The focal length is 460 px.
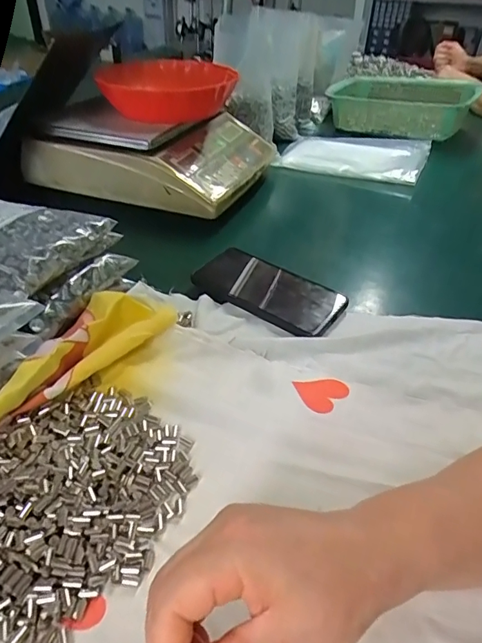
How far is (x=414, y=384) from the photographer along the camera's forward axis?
0.396 m

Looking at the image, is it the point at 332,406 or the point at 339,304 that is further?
the point at 339,304

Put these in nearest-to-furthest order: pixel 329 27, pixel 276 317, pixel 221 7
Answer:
1. pixel 276 317
2. pixel 329 27
3. pixel 221 7

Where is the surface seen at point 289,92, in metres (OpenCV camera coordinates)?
(0.092, -0.440, 0.883)

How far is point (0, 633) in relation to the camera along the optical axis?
245 mm

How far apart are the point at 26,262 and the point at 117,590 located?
253 millimetres

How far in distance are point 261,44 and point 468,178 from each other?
1.586 feet

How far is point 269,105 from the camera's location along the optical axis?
82.0cm

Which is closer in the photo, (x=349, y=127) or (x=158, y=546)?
(x=158, y=546)

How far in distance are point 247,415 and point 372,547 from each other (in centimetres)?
17.8

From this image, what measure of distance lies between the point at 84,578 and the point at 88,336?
0.613 ft

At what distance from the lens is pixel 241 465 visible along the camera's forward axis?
33.7cm

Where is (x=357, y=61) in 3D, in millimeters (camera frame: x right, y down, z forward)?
(331, -740, 1307)

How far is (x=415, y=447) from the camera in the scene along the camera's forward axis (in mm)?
347

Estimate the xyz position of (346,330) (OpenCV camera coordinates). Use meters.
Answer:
(0.104, 0.009, 0.452)

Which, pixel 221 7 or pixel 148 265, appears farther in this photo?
pixel 221 7

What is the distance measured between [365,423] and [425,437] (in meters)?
0.045

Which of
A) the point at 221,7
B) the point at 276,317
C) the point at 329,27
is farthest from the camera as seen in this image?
the point at 221,7

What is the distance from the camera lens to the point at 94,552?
27.9 centimetres

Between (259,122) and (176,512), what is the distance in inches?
27.90

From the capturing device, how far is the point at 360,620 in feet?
0.619

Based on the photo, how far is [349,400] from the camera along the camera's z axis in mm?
386

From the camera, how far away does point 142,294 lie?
0.486m
